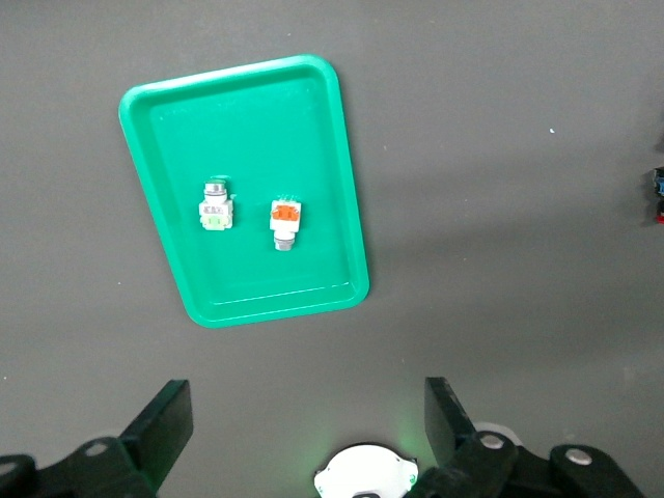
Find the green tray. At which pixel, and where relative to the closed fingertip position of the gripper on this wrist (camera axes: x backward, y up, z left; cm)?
(291, 123), offset (-34.2, 22.5, 4.5)

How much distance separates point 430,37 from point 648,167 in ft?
1.117

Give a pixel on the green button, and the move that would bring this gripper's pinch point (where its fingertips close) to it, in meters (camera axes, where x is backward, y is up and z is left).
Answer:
(214, 209), offset (-0.353, 0.119, 0.145)

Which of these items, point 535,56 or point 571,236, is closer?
point 535,56

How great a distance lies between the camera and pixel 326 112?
492 mm

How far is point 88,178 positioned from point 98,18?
0.635ft

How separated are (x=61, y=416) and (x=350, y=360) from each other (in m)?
0.503

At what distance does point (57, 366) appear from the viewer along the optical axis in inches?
25.21

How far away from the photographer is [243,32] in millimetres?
467

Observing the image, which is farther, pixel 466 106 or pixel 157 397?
pixel 466 106

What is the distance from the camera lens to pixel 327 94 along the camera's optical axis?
0.471 m

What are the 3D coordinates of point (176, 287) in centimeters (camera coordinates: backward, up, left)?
(-59.0, -5.1, 23.3)

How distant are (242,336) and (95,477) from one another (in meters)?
0.543

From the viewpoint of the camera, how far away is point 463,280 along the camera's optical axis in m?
0.589

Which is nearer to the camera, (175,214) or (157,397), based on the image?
(157,397)

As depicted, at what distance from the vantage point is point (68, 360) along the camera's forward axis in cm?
63.6

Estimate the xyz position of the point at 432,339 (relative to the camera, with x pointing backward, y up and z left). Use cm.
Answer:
(-62.7, -13.5, -15.1)

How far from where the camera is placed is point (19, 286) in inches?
23.11

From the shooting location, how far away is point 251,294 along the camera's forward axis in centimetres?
59.4
